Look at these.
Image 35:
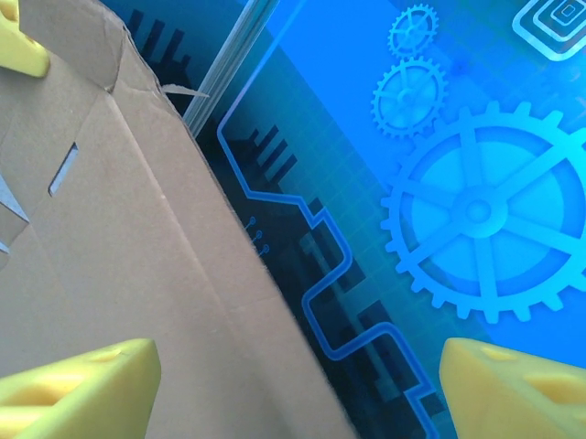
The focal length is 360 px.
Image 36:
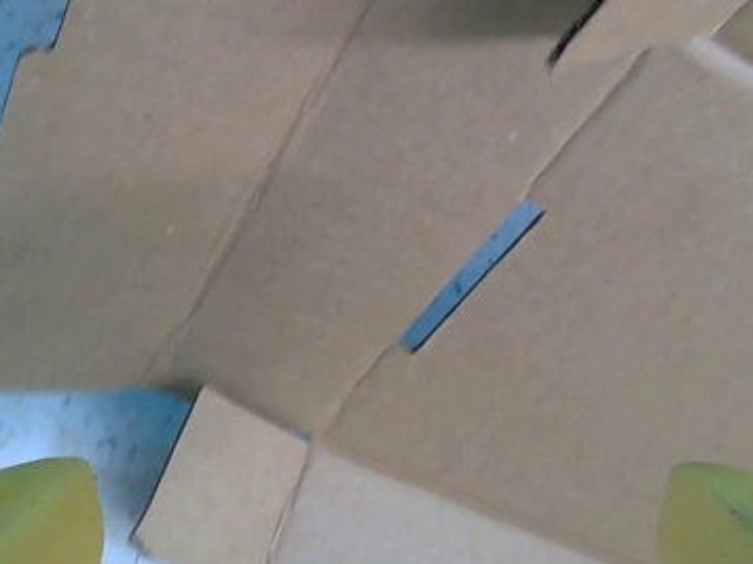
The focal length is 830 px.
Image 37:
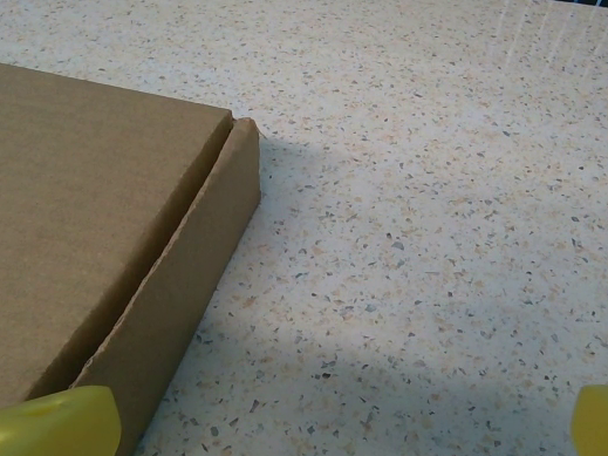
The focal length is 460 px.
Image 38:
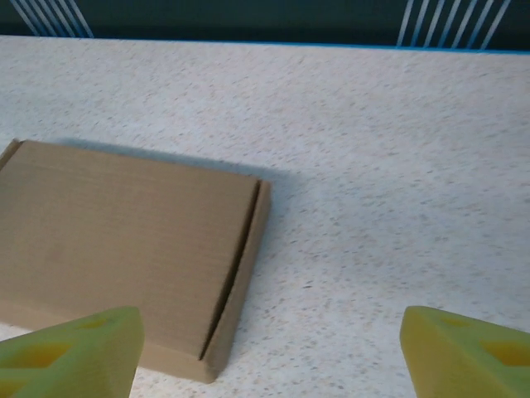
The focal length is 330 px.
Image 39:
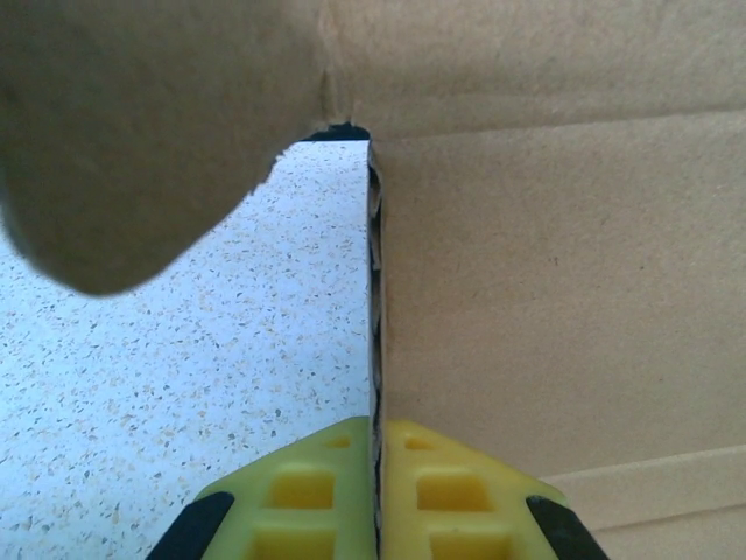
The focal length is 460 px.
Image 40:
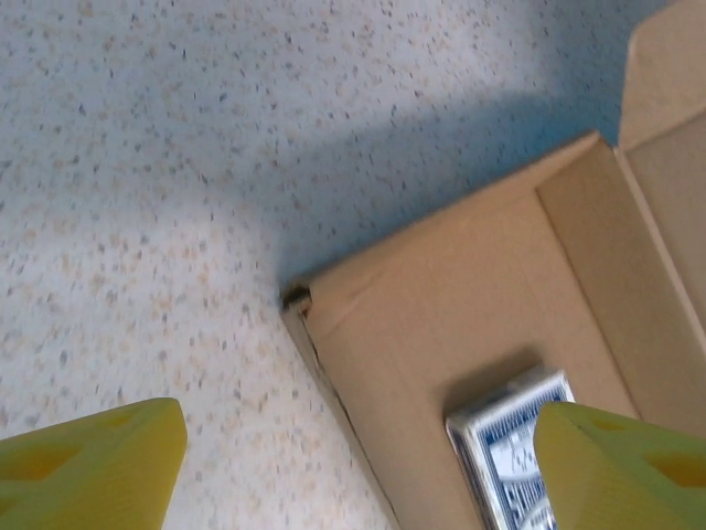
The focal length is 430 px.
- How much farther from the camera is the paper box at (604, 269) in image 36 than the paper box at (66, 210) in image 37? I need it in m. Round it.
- 0.05 m
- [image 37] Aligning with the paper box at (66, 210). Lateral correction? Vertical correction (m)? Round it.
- Left by 0.09 m, up by 0.02 m
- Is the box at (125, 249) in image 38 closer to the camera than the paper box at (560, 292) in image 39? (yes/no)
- No
